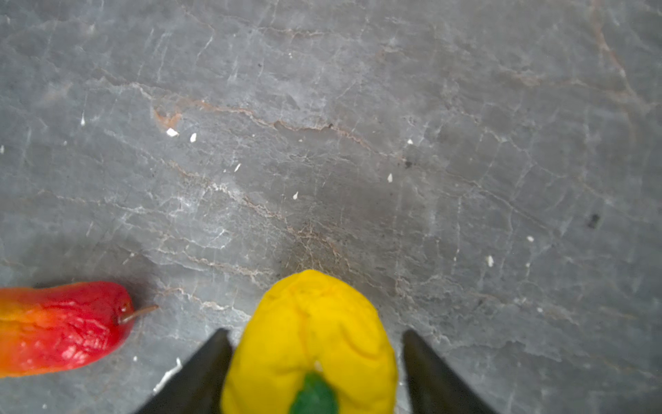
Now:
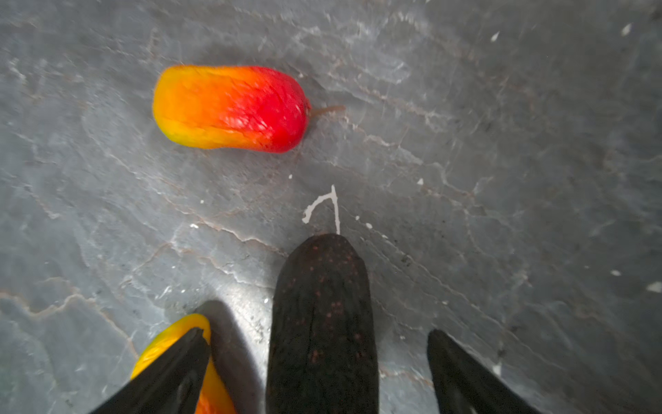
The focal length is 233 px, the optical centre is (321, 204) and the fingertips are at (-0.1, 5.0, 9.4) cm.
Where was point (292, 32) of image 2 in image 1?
[118, 214]
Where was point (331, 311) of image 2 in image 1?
out of view
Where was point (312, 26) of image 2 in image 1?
[136, 206]
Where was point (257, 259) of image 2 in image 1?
out of view
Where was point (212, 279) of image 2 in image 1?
out of view
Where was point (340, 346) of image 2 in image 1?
out of view
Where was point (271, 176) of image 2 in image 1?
[115, 362]
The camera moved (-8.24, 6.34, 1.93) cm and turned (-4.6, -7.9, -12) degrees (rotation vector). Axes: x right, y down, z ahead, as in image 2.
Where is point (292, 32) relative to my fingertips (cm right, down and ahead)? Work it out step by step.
Match in image 1: (118, 214)
Lens distortion: small, but non-square pixels can throw off triangulation
Depth ≈ 13.4 cm
Right of the camera ≈ -1.7 cm
Down from the camera ≈ -9.3 cm
Offset = (right, down, depth) - fingertips = (-1.7, -9.3, 13.4) - (-0.1, 5.0, 9.4) = (-1.6, -14.3, 4.0) cm
Between the fingers? no
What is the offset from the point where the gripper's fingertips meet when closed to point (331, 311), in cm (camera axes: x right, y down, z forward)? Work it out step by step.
Match in image 1: out of view, so can't triangulate
Depth ≈ 8.7 cm
Right of the camera ≈ 0.4 cm
Down from the camera ≈ 3.8 cm
Offset = (right, down, depth) - fingertips = (0.4, 3.8, 8.7) - (-0.1, 5.0, 9.4) = (0.5, -1.2, -0.7) cm
Between the fingers? maybe
